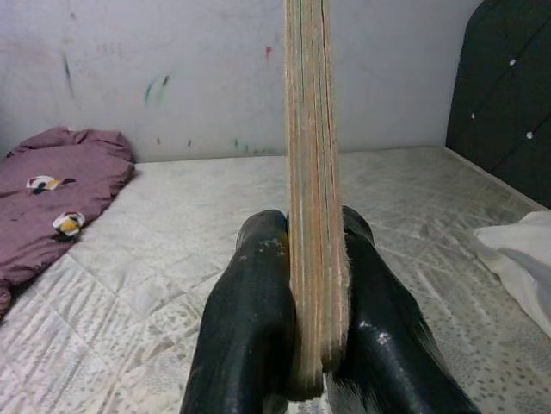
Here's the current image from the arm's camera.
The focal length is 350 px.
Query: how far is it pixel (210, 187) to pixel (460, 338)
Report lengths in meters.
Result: 0.817 meters
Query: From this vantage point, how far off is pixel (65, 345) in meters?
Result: 0.597 meters
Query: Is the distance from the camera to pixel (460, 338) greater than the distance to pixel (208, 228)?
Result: no
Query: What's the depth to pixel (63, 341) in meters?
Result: 0.603 meters
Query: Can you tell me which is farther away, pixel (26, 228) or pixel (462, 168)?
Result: pixel (462, 168)
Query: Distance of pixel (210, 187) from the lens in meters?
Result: 1.141 meters
